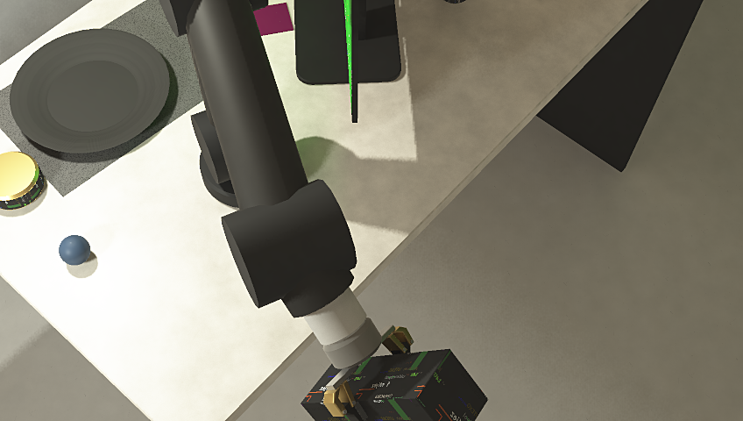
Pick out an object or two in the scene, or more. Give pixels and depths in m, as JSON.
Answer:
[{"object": "plate", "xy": [89, 90], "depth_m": 1.447}, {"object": "box", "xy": [406, 388], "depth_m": 0.947}]

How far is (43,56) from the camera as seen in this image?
1.463 metres

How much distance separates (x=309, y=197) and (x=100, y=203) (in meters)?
0.515

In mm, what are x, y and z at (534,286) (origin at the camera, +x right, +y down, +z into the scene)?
(413, 191, 2314)

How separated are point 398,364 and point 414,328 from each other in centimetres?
125.4

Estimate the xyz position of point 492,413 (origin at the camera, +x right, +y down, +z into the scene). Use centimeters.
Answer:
(28.4, 47.4, 214.3)

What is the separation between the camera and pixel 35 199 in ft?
4.405

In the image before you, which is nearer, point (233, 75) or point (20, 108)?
point (233, 75)

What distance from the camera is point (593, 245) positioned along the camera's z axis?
93.64 inches

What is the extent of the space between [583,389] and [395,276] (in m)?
0.531

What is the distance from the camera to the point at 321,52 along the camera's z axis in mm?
1489

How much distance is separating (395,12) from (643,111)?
97.7 centimetres

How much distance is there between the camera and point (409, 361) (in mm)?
992

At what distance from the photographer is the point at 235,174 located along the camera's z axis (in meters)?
0.984

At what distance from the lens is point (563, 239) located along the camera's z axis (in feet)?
7.828

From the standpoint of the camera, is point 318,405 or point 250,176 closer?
point 250,176

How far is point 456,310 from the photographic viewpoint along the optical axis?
7.469 ft
